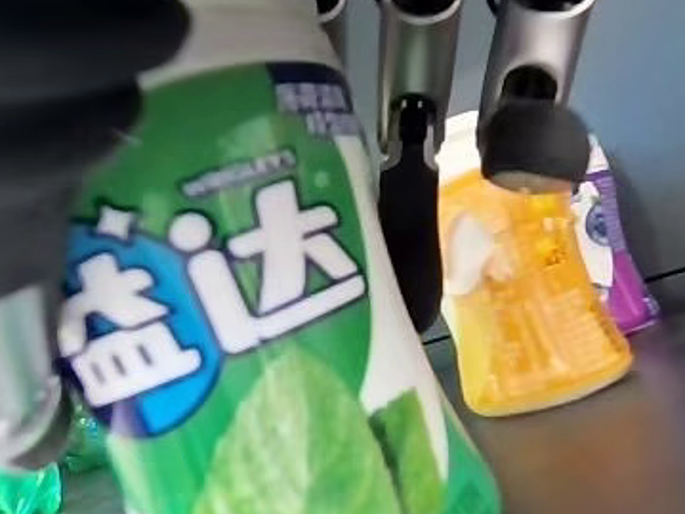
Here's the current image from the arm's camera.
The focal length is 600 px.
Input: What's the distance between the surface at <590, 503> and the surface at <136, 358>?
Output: Approximately 7.5 cm
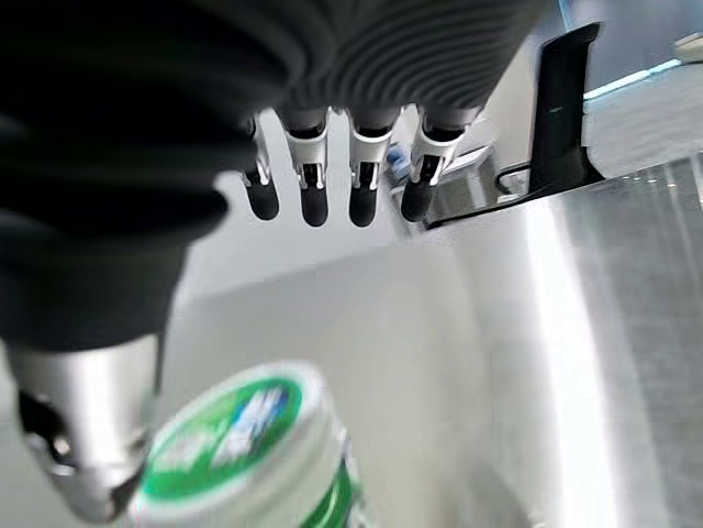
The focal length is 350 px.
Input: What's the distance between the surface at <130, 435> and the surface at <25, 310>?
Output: Approximately 2.9 cm
